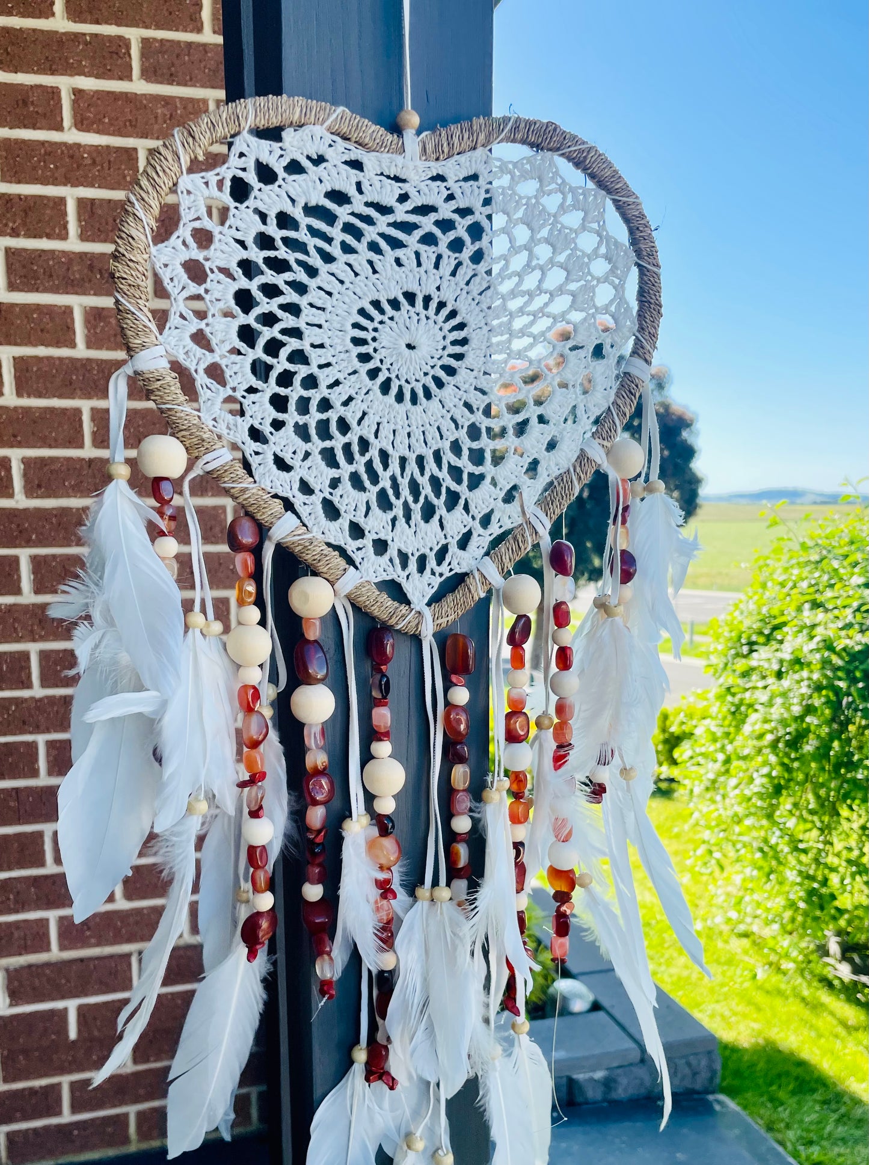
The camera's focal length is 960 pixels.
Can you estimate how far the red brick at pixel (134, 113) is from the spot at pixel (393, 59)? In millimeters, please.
about 617 millimetres

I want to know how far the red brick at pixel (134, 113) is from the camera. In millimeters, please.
about 1367 millimetres

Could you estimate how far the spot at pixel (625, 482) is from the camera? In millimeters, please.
about 962 millimetres

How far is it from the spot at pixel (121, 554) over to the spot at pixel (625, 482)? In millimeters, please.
about 486 millimetres

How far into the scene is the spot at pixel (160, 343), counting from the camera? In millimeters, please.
about 849 millimetres

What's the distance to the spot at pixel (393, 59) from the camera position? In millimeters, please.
about 916 millimetres

